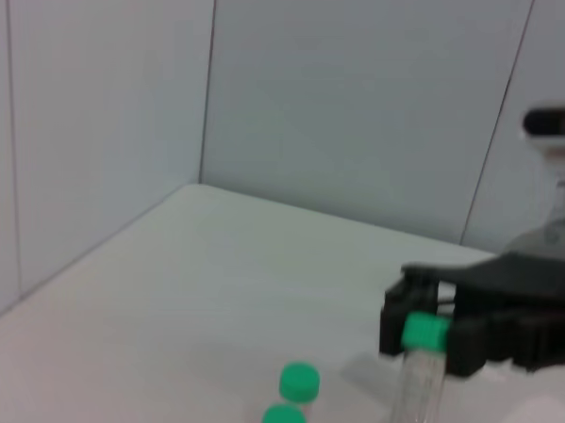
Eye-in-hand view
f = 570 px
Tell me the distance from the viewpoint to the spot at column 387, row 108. Maybe 0.777 m.
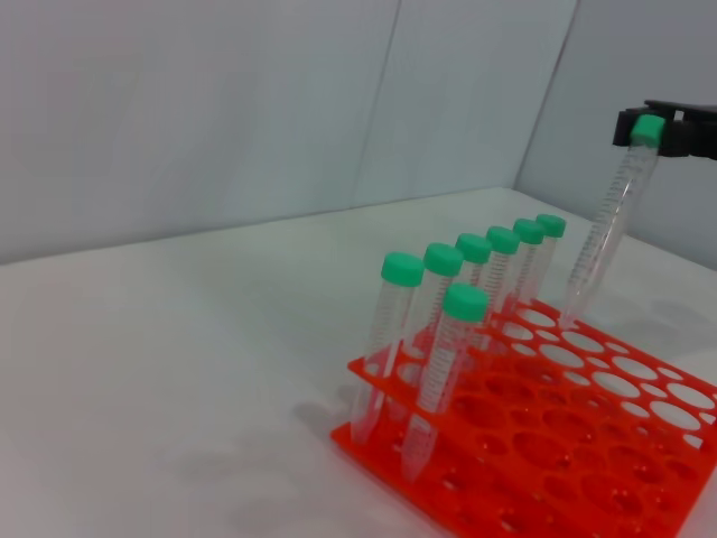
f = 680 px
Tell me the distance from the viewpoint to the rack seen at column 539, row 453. Maybe 0.346 m.
